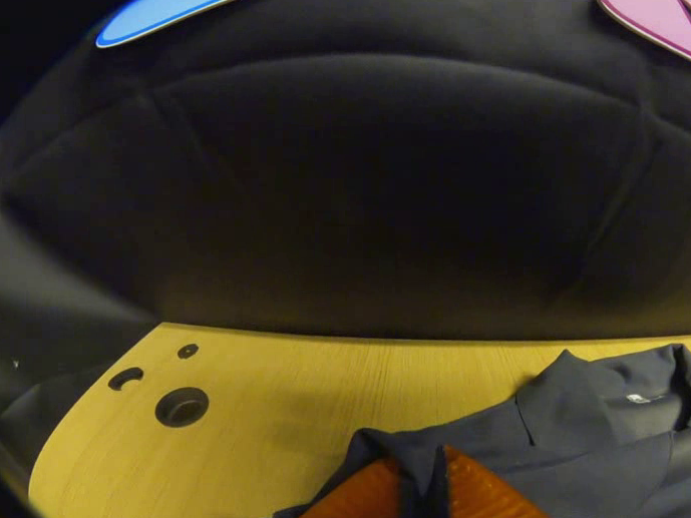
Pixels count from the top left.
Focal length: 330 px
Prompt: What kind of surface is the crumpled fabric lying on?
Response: A light, yellowish wood-grain tabletop

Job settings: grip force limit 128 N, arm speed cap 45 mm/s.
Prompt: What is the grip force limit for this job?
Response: 128 N

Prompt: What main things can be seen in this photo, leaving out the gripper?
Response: Dark cloth, wooden surface, black curtain, parts of blue and pink shapes

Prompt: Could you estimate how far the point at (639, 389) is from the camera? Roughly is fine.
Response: That's 0.16m.

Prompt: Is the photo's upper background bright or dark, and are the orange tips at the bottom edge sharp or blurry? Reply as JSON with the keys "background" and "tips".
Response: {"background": "dark", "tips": "blurry"}

